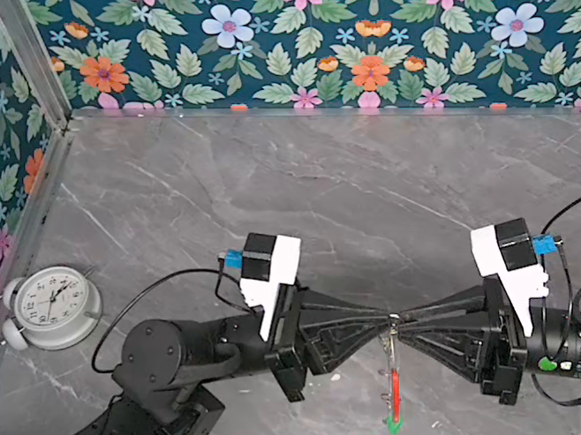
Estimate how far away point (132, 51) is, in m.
1.16
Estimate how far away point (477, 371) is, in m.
0.55
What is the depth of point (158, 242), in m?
1.05
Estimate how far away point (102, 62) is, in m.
1.18
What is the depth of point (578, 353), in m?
0.54
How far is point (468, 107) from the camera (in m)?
1.27
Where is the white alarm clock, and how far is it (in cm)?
(47, 308), 92.7 cm
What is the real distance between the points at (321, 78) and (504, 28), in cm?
34.0
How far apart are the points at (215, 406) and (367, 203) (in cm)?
55.1
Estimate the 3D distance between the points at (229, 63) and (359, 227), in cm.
39.2
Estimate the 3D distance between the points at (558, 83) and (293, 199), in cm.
55.3
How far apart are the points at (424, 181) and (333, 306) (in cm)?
58.0
